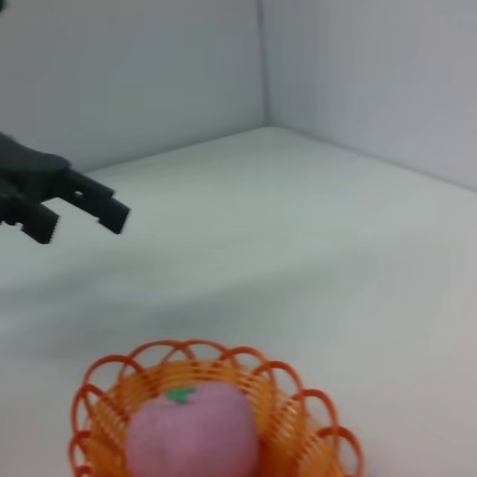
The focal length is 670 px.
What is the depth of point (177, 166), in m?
0.85
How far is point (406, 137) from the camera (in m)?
0.71
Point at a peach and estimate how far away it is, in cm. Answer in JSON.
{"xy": [191, 430], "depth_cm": 31.5}
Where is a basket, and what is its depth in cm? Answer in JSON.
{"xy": [289, 411], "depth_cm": 35.6}
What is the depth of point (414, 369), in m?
0.41
